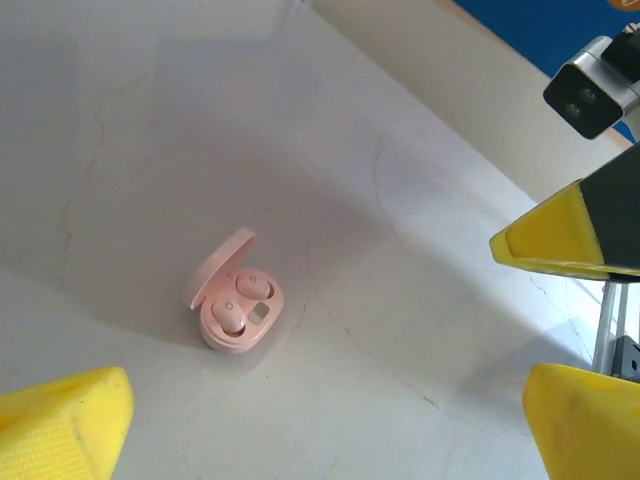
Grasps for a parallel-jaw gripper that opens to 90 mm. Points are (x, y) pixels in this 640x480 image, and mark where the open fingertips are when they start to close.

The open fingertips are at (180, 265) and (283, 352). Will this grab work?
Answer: Yes

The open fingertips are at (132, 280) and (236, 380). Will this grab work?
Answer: No

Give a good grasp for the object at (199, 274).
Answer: [[155, 270], [297, 305]]

